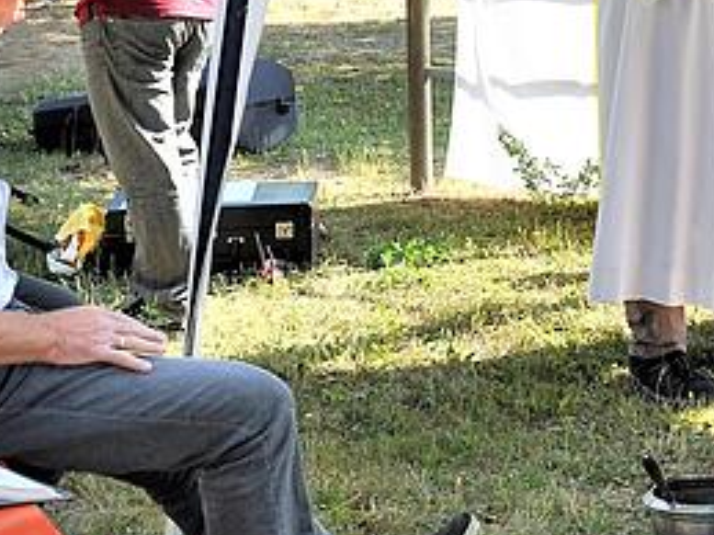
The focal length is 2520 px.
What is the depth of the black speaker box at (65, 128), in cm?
1051.6
